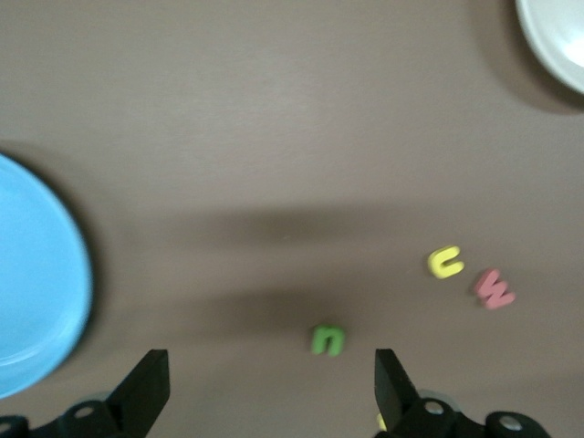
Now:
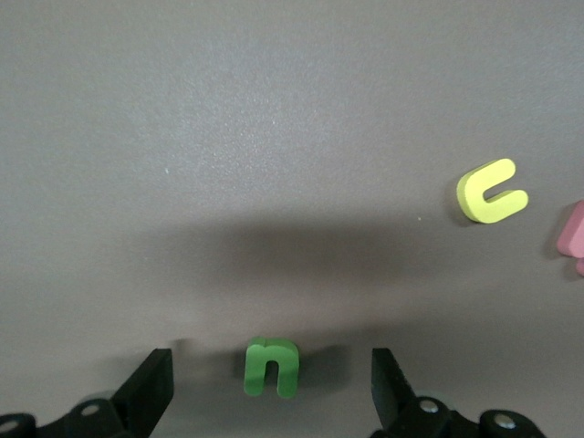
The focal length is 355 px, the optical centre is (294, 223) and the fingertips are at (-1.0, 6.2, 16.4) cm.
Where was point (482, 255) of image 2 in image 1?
[435, 293]
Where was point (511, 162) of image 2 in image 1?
[458, 248]
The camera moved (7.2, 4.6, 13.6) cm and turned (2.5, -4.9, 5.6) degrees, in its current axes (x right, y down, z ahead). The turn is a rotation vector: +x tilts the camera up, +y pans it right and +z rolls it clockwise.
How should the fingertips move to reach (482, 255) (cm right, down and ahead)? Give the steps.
In image 1: (435, 293)
Lens distortion: small
Without the rotation = (435, 293) rotated by (-2.5, 4.9, -5.6) degrees = (480, 296)
Parallax in y = 296 - 255 = 41 px
Pixels from centre = 296 - 223 = 73 px
Depth = (focal length * move down - pixels from centre * move ahead) / parallax = (355 * 4.6 - 73 * 13.6) / 41 = (1633 - 992.8) / 41 = 640.2 / 41 = 15.6 cm
Right of the camera = (x - centre x) * depth / focal length = (482 - 294) * 15.6 / 355 = 8.3 cm
Down from the camera = (y - centre y) * depth / focal length = (255 - 223) * 15.6 / 355 = 1.4 cm
From the fingertips = (right, down, depth) - fingertips = (8.3, 1.4, 15.6) - (-1.0, 6.2, 16.4) = (9.3, -4.8, -0.8) cm
Between the fingers? no
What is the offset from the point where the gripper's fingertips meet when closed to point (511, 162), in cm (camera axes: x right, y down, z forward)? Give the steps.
In image 1: (458, 248)
Lens distortion: small
Without the rotation = (458, 248) rotated by (-2.5, 4.9, -5.6) degrees = (500, 247)
Parallax in y = 247 - 162 = 85 px
Pixels from centre = 247 - 223 = 24 px
Depth = (focal length * move down - pixels from centre * move ahead) / parallax = (355 * 4.6 - 24 * 13.6) / 85 = (1633 - 326.4) / 85 = 1306.6 / 85 = 15.4 cm
Right of the camera = (x - centre x) * depth / focal length = (511 - 294) * 15.4 / 355 = 9.4 cm
Down from the camera = (y - centre y) * depth / focal length = (162 - 223) * 15.4 / 355 = -2.6 cm
From the fingertips = (right, down, depth) - fingertips = (9.4, -2.6, 15.4) - (-1.0, 6.2, 16.4) = (10.4, -8.8, -1.0) cm
Between the fingers? no
